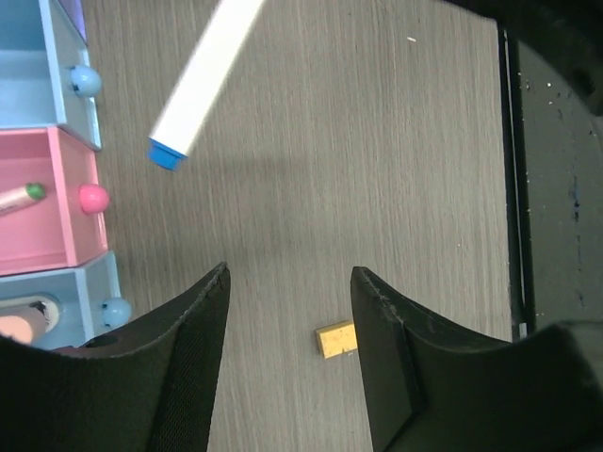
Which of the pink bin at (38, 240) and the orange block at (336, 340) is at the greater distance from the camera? orange block
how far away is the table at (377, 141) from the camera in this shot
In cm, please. 32.4
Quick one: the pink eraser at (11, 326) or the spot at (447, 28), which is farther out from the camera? spot at (447, 28)
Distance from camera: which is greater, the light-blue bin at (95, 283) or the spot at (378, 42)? spot at (378, 42)
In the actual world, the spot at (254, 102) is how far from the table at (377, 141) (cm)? 11.1
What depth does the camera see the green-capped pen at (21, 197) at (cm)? 24.0
